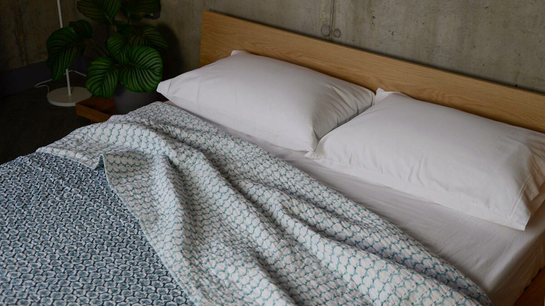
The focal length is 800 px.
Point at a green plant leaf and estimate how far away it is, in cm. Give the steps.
Location: (63, 50)
Edge pixels: (52, 78), (71, 27)
Apparent size = √((71 − 52)² + (78 − 27)²) = 54 px
True size ≈ 22.8 cm
Distance from the camera = focal length × true size ÷ apparent size = 800 × 22.8 ÷ 54 = 337.8 cm
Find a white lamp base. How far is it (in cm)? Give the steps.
Location: (66, 99)
Edge pixels: (47, 98), (90, 94)
Apparent size = √((90 − 47)² + (98 − 94)²) = 43 px
True size ≈ 20.9 cm
Distance from the camera = focal length × true size ÷ apparent size = 800 × 20.9 ÷ 43 = 388.8 cm
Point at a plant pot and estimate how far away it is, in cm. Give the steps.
Location: (131, 99)
Edge pixels: (113, 101), (156, 97)
Apparent size = √((156 − 113)² + (101 − 97)²) = 43 px
True size ≈ 18.4 cm
Distance from the camera = focal length × true size ÷ apparent size = 800 × 18.4 ÷ 43 = 342.3 cm
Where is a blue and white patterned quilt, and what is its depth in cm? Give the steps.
Location: (255, 221)
Edge pixels: (65, 138), (487, 302)
Apparent size = √((487 − 65)² + (302 − 138)²) = 453 px
True size ≈ 131.7 cm
Distance from the camera = focal length × true size ÷ apparent size = 800 × 131.7 ÷ 453 = 232.6 cm
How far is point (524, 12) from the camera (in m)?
2.639
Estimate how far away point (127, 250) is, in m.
2.283
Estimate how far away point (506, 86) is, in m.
2.692
